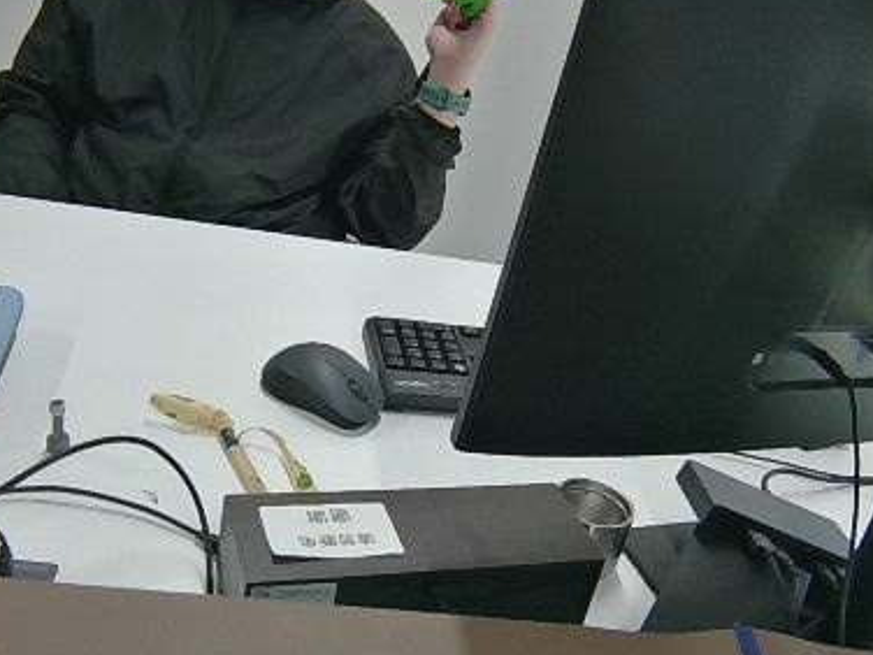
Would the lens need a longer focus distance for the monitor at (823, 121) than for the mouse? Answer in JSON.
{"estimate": "no"}
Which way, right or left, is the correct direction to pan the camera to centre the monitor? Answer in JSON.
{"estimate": "right"}
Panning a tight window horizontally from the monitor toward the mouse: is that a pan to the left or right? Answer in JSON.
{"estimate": "left"}
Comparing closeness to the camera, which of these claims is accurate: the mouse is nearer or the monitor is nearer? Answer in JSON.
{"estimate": "the monitor is nearer"}
